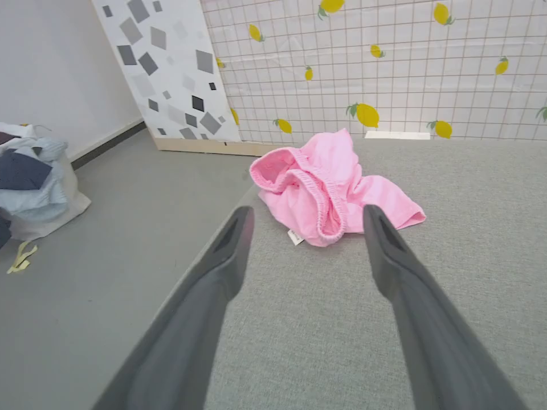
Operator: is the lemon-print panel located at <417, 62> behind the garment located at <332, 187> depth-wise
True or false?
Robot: true
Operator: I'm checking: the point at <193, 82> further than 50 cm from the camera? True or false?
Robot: true
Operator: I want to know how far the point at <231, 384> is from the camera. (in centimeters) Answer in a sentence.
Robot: Along the camera's viewing axis, the point at <231, 384> is 25.8 cm out.
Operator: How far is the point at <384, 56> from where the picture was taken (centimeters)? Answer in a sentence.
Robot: The point at <384, 56> appears at a camera distance of 83.5 cm.
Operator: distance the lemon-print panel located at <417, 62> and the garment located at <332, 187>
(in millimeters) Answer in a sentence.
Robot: The direct distance between the lemon-print panel located at <417, 62> and the garment located at <332, 187> works out to 744 mm.
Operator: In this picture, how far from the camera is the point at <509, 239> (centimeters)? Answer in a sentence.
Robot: The camera is separated from the point at <509, 239> by 27.4 cm.
